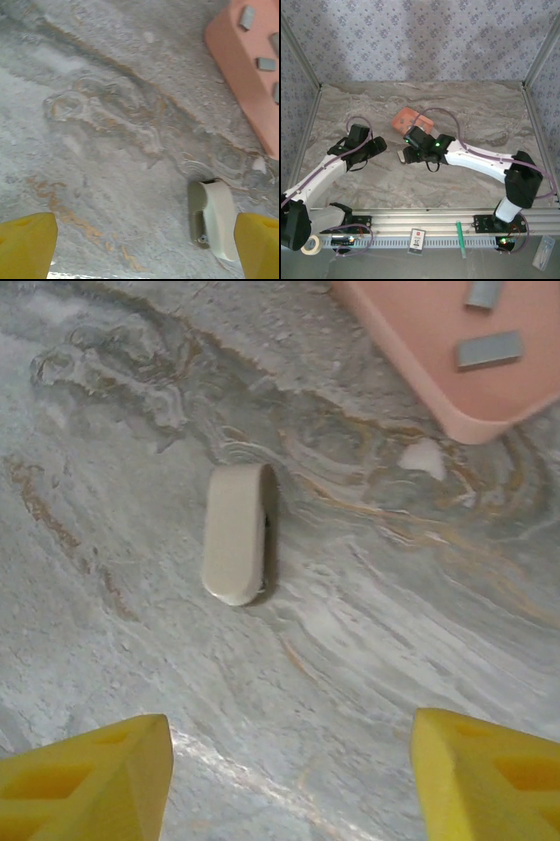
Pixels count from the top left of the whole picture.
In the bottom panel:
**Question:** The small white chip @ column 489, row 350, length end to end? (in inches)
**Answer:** 1.1 in

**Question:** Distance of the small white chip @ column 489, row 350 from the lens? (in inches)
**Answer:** 8.1 in

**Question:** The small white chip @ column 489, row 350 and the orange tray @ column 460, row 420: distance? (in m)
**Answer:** 0.056 m

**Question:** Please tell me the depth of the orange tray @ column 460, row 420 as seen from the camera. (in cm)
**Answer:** 17.6 cm

